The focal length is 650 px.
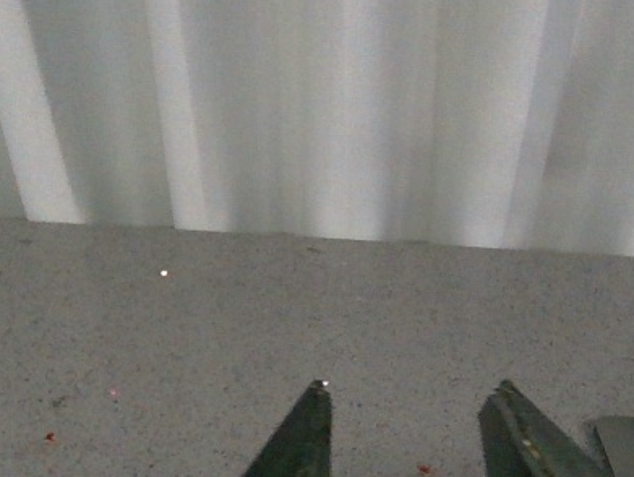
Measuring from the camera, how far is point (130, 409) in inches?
17.26

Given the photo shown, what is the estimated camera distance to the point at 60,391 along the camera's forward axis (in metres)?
0.454

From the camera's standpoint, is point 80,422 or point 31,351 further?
point 31,351

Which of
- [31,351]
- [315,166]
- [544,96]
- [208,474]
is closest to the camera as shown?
[208,474]

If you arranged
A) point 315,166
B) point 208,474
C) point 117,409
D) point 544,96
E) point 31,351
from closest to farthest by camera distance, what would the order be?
point 208,474 < point 117,409 < point 31,351 < point 544,96 < point 315,166

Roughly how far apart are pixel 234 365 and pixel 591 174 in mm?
405

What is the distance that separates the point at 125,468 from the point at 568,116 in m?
0.474

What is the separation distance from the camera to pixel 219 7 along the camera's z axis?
22.01 inches

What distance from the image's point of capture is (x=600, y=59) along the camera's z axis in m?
0.579

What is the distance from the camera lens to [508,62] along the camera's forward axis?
0.541 metres

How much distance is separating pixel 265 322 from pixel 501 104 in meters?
0.275

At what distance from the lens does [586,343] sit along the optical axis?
1.671ft

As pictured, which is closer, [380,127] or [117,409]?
[117,409]

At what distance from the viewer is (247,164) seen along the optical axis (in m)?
0.642

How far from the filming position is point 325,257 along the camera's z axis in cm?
62.4

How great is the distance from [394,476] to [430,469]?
0.077ft

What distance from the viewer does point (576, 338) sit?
516 millimetres

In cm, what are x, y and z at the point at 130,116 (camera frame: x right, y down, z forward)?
(-17.9, -11.7, 63.5)

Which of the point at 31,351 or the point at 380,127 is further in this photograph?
the point at 380,127

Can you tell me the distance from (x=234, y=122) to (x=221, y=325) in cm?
20.0

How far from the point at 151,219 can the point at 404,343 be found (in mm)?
320

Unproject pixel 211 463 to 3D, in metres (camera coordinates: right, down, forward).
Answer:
(-0.065, 0.140, 0.399)

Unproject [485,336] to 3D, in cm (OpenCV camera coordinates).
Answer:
(13.7, 7.9, 51.6)
